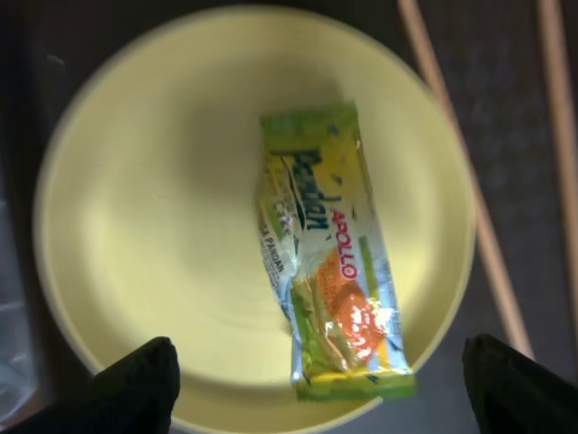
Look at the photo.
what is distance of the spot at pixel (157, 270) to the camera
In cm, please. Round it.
18cm
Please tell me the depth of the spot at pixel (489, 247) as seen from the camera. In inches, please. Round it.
8in
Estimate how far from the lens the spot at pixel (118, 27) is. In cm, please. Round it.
19cm
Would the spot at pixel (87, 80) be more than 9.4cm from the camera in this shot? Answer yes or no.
Yes
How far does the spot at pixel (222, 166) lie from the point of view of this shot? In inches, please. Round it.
7in
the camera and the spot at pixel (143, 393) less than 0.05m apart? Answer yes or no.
No
